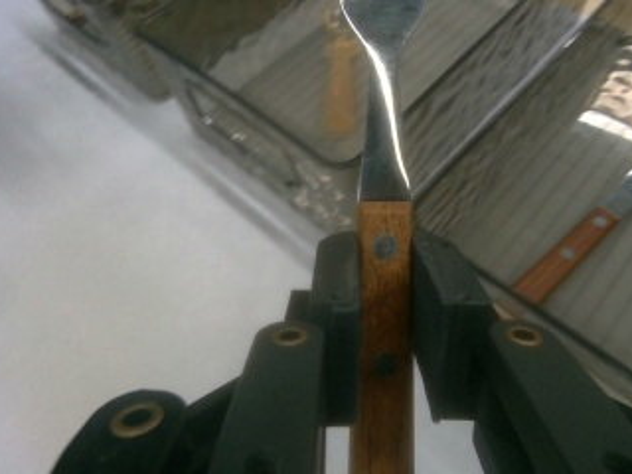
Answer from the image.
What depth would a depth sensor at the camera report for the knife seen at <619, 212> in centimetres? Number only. 22.3
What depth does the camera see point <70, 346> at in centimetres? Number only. 23.4
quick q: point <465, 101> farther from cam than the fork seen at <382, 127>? Yes
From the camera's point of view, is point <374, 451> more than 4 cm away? Yes
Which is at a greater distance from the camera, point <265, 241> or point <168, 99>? point <168, 99>
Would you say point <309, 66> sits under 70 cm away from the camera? Yes
